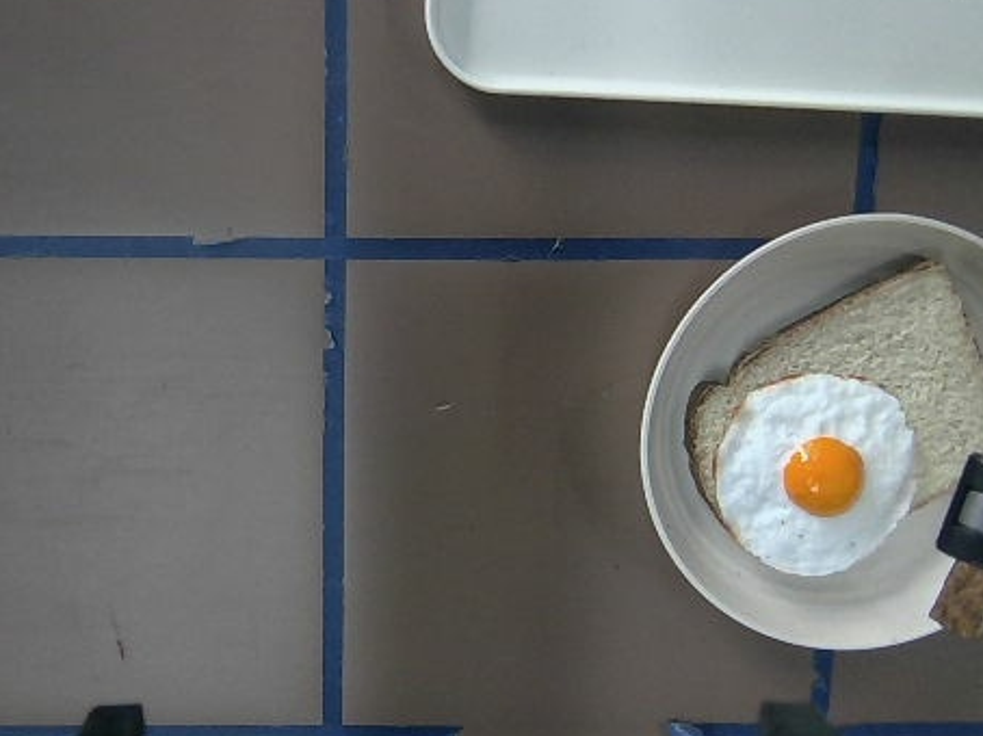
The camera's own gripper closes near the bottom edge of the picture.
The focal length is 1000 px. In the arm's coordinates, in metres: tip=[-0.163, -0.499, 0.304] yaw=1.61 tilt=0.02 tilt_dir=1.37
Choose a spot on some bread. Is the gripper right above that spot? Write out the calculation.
Bread: at (901, 334)
Where the gripper would land: (385, 414)
Error right in the image ≈ 0.230 m
Error up in the image ≈ 0.034 m
Image right, in the arm's axes = (cos(yaw), sin(yaw)) = (cos(1.61), sin(1.61)) = (-0.039, 0.999)
Image up, in the arm's axes = (-sin(yaw), cos(yaw)) = (-0.999, -0.039)
Move = error right × image right + error up × image up = 0.230 × (-0.039, 0.999) + 0.034 × (-0.999, -0.039) = (-0.043, 0.228) m
New position = tip + move = (-0.163, -0.499) + (-0.043, 0.228) = (-0.206, -0.271) m
Length of the move = √((-0.043)² + 0.228²) = 0.232 m
Lined up (within 0.02 m)? 0.232 ≥ 0.02, so no
